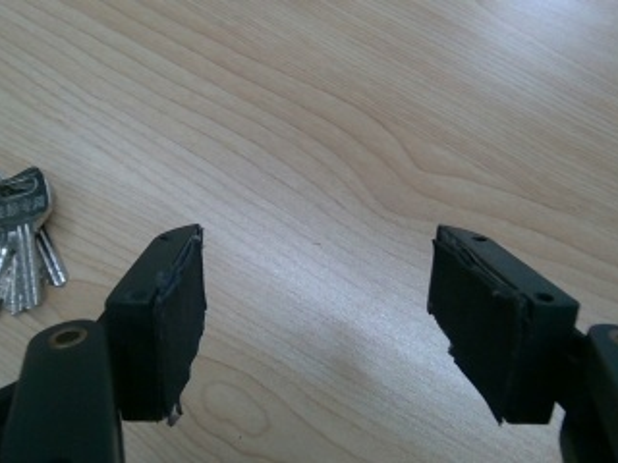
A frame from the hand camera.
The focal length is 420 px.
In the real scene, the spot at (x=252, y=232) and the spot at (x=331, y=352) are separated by 2.1 inches, point to point.
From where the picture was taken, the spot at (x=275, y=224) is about 6.6 inches away.
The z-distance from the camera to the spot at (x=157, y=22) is 7.9 inches.
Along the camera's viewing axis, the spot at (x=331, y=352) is 6.0 inches out.
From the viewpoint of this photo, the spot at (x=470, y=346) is 3.3 inches away.
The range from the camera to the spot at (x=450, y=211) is 7.0 inches.
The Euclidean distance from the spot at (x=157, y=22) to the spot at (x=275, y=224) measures 4.8 inches.
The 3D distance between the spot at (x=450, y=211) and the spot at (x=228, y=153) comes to 3.8 inches.
